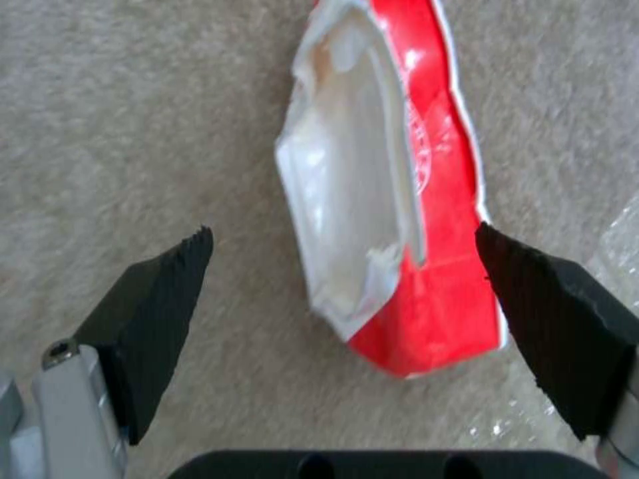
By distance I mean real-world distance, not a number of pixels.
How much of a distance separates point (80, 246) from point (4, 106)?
0.056 m

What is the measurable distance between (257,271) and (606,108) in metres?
0.235

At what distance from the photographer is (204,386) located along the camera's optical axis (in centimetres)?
14.8

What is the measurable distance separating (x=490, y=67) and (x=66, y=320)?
24.3cm

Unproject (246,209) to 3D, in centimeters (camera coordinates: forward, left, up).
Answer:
(15.8, 3.6, 1.2)

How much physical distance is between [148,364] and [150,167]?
9.3cm

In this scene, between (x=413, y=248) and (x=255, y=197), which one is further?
(x=255, y=197)

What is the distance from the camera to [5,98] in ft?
0.464

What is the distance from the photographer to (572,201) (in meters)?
0.198

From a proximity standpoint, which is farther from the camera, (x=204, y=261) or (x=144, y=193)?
(x=144, y=193)

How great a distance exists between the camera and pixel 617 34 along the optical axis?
0.217 m

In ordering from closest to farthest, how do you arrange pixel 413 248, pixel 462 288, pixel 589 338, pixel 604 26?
1. pixel 589 338
2. pixel 413 248
3. pixel 462 288
4. pixel 604 26

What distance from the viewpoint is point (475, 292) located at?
14.9 cm

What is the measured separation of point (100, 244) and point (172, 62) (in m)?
0.072

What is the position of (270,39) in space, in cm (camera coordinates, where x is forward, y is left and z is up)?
(16.8, 2.6, 7.9)

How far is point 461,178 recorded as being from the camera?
160mm

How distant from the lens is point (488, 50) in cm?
19.4

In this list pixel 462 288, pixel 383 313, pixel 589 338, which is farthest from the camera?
pixel 462 288

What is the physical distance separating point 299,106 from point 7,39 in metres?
0.131

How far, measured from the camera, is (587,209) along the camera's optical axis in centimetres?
20.0

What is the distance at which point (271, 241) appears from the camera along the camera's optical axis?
0.523 ft

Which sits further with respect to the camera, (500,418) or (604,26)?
(604,26)

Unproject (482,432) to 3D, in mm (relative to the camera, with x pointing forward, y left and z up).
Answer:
(173, -87, -77)
